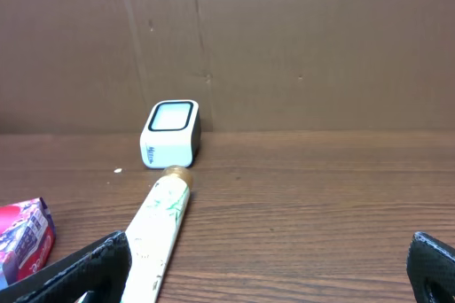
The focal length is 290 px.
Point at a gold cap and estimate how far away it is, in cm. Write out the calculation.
Pixel: (177, 171)
Edge pixels: (166, 168), (192, 181)
Apparent size = sqrt((192 - 166)^2 + (181 - 168)^2) = 29 px
True size: about 4.5 cm
Distance = focal length * true size / apparent size = 290 * 4.5 / 29 = 45.0 cm
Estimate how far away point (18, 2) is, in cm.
57.4
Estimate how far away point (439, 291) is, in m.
0.081
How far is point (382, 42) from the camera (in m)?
0.548
